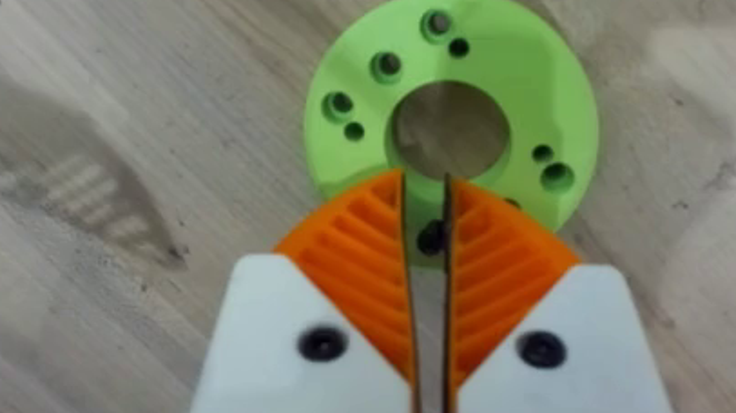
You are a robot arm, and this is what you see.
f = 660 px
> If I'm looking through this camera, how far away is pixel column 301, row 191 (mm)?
Around 232mm
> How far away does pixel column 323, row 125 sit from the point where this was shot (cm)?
Around 21.0cm
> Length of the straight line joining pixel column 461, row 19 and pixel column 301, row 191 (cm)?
Around 8.4cm
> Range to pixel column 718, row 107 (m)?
Around 0.201m
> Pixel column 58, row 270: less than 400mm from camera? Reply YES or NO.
YES
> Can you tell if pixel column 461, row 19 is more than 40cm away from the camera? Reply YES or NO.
NO
